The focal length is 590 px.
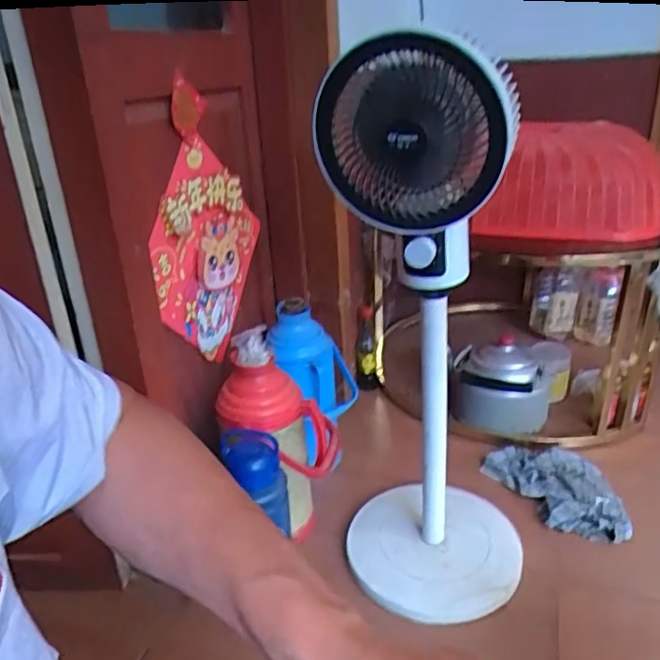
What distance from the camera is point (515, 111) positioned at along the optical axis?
0.692 metres

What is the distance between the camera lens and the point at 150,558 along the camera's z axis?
37.4 cm

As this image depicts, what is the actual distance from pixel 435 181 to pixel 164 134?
1.434 ft

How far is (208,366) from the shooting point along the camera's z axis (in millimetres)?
1115

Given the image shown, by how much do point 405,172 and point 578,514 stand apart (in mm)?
745

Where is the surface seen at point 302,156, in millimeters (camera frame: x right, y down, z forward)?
(-52, -326, 1107)

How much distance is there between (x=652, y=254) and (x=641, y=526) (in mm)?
525

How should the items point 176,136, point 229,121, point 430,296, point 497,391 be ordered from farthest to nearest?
point 497,391
point 229,121
point 176,136
point 430,296

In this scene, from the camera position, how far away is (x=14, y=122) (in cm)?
68.8

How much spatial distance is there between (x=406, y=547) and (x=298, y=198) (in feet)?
2.262

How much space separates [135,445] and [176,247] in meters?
0.614

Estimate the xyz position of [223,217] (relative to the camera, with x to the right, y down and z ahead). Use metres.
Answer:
(-0.190, -0.202, 1.053)

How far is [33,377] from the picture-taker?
32.4 centimetres

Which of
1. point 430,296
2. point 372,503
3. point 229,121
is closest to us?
point 430,296

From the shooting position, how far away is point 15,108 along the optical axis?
26.76 inches

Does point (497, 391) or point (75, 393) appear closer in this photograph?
point (75, 393)

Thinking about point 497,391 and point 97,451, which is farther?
point 497,391

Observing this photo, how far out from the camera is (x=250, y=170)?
1.139 metres

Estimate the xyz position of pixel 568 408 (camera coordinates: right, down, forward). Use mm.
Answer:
(571, 189, 1405)

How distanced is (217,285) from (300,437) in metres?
0.317

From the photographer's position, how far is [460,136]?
0.652 metres

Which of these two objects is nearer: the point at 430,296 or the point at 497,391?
the point at 430,296

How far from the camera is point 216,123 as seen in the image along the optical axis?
982mm
